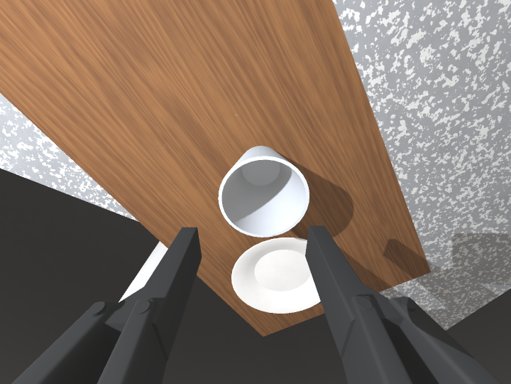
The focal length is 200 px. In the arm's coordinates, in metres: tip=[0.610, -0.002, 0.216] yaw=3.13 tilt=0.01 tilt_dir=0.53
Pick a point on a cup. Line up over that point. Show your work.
Cup: at (263, 194)
Spot straight below the gripper: (254, 164)
Offset right in the picture ≈ 0.012 m
Offset up in the picture ≈ -0.032 m
Picture right, in the arm's axes = (cos(yaw), sin(yaw)) = (cos(3.13), sin(3.13)) = (-1.000, 0.012)
Picture up, in the arm's axes = (-sin(yaw), cos(yaw)) = (-0.012, -1.000)
Move = offset right · picture right + offset up · picture up = 0.012 · (-1.000, 0.012) + (-0.032) · (-0.012, -1.000) = (-0.012, 0.032) m
New position = tip + move = (0.610, -0.002) + (-0.012, 0.032) = (0.598, 0.030) m
Distance to move = √((-0.012)² + 0.032²) = 0.034 m
Already lined up (within 0.02 m)? 0.034 ≥ 0.02, so no
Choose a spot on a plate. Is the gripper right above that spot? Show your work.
Plate: at (275, 276)
Spot straight below the gripper: (254, 164)
Offset right in the picture ≈ 0.036 m
Offset up in the picture ≈ -0.205 m
Picture right, in the arm's axes = (cos(yaw), sin(yaw)) = (cos(3.13), sin(3.13)) = (-1.000, 0.012)
Picture up, in the arm's axes = (-sin(yaw), cos(yaw)) = (-0.012, -1.000)
Move = offset right · picture right + offset up · picture up = 0.036 · (-1.000, 0.012) + (-0.205) · (-0.012, -1.000) = (-0.034, 0.205) m
New position = tip + move = (0.610, -0.002) + (-0.034, 0.205) = (0.576, 0.203) m
Distance to move = √((-0.034)² + 0.205²) = 0.208 m
Lined up (within 0.02 m)? 0.208 ≥ 0.02, so no
